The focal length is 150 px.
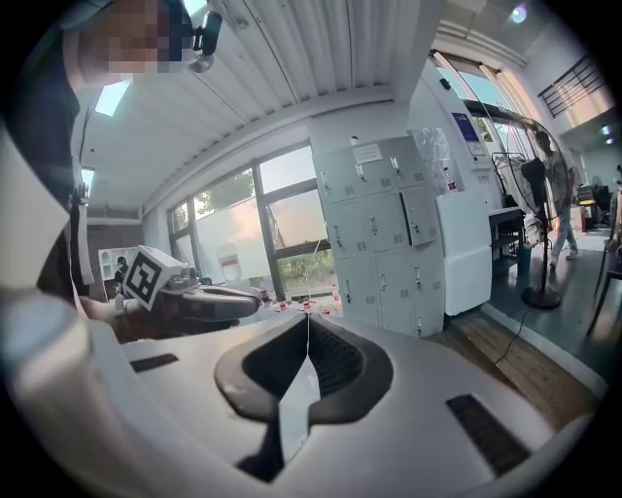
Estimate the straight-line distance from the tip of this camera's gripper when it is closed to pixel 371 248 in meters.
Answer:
1.111

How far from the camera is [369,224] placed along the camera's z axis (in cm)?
109.9

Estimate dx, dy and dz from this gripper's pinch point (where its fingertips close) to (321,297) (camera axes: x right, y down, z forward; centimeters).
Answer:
(15.2, 69.8, 184.1)

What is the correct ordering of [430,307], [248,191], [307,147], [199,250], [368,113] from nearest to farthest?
[430,307] → [368,113] → [307,147] → [248,191] → [199,250]

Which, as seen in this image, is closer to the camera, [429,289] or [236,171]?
[429,289]

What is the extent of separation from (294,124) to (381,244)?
182.9 centimetres

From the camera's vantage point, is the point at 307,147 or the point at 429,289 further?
the point at 307,147

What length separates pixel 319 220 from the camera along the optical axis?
6.493 feet

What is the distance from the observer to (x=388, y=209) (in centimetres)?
106.0

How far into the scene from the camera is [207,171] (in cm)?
200.9

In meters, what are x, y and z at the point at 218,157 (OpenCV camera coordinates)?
(-1.451, -1.344, 1.884)

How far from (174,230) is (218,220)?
1.524m

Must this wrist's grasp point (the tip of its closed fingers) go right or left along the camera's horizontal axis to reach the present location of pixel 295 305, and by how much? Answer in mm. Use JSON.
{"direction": "left", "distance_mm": 169}

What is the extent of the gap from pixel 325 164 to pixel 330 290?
5.067ft

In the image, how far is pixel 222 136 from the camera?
170.3cm

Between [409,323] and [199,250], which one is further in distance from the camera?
[199,250]

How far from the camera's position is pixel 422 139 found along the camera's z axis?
982 mm

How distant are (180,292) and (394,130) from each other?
2188 millimetres

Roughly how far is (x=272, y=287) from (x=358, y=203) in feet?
5.602

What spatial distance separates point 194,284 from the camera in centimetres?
19.9

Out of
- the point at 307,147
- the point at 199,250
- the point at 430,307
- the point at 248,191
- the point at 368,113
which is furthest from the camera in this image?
the point at 199,250

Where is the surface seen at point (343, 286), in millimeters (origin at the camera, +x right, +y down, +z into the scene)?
(271, 361, 1167)

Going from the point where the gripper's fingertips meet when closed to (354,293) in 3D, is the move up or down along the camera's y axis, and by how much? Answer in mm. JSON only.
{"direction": "down", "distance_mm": 365}

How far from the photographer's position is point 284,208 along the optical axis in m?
2.099

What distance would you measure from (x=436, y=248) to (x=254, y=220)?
90.01 inches

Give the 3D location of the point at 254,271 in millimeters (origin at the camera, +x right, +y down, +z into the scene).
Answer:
(-901, 464, 2226)

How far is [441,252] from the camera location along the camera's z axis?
3.177 ft
